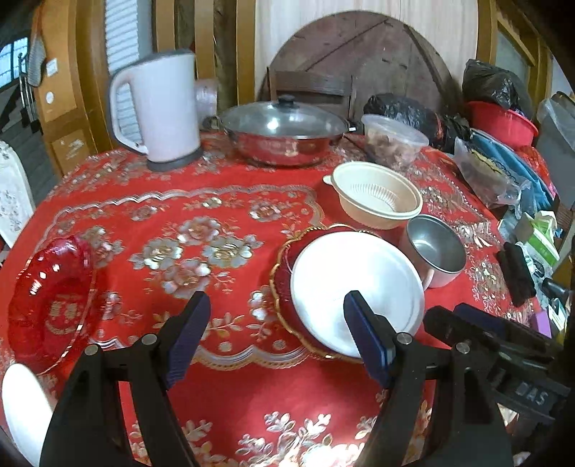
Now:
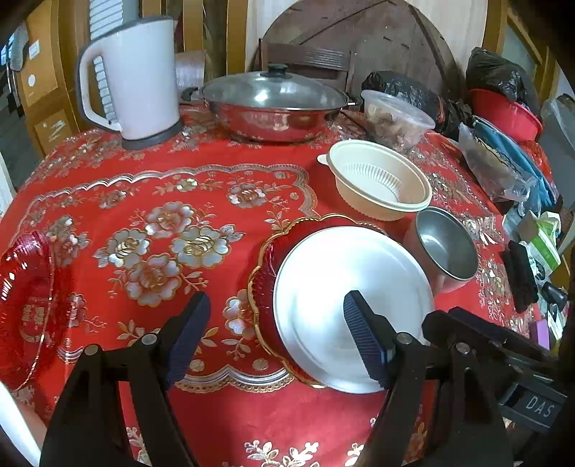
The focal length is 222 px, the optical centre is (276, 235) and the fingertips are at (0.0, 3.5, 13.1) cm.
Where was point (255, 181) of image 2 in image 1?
[271, 199]
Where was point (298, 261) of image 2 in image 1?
[309, 261]
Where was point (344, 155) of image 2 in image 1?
[346, 176]
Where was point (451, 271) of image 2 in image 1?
[440, 266]
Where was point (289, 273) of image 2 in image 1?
[302, 270]
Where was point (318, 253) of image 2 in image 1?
[325, 253]
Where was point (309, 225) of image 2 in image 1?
[318, 233]
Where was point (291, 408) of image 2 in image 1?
[307, 382]
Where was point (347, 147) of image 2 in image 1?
[349, 169]
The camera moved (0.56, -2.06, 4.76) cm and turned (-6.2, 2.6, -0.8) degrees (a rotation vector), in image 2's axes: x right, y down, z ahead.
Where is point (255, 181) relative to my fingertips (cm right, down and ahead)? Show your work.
In image 1: (271, 199)
Lens distortion: small
Without the rotation = (271, 199) rotated by (6.2, -2.6, 0.8) degrees = (261, 174)
Parallax in y = 174 − 181 = -7 px, too small to triangulate
Depth by eye ≈ 28.7 cm
Right of the camera ≈ -2.8 cm
Down from the camera ≈ -7.2 cm
Offset = (right, down, depth) − fingertips = (-2.8, -7.2, 28.7) − (0.0, 3.5, 13.1) = (-2.8, -10.7, 15.6) cm
Is that point where the fingertips would close? no
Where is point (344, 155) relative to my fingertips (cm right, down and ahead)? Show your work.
In image 1: (346, 176)
Lens distortion: small
Without the rotation = (346, 176) rotated by (6.2, -2.6, 0.8) degrees = (338, 151)
Parallax in x = 338 − 344 = -6 px, too small to triangulate
Depth by eye ≈ 28.3 cm
Right of the camera ≈ 9.4 cm
Down from the camera ≈ -11.0 cm
Offset = (right, down, depth) − fingertips = (9.4, -11.0, 28.3) − (0.0, 3.5, 13.1) = (9.4, -14.5, 15.2) cm
Is that point where the fingertips would close? no
